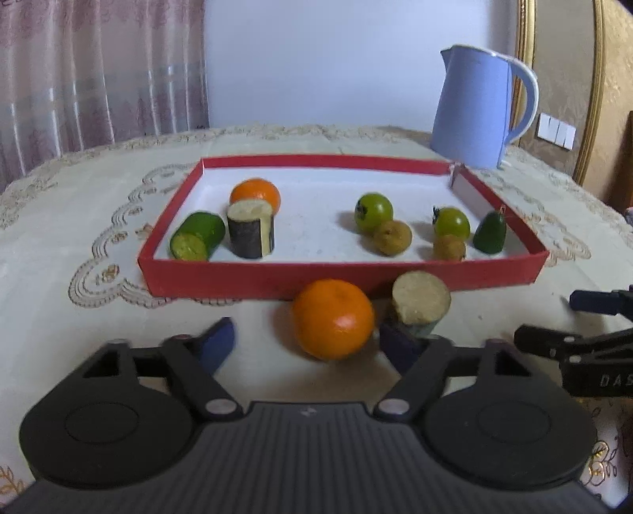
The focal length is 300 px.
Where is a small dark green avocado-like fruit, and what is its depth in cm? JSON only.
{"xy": [489, 240], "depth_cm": 23.3}
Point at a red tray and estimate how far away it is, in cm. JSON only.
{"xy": [326, 182], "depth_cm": 33.3}
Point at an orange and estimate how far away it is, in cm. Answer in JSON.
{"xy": [332, 314], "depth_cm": 13.9}
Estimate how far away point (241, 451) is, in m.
0.046
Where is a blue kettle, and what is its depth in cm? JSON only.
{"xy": [471, 127], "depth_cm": 44.6}
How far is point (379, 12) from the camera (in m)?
0.795
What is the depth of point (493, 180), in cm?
42.2
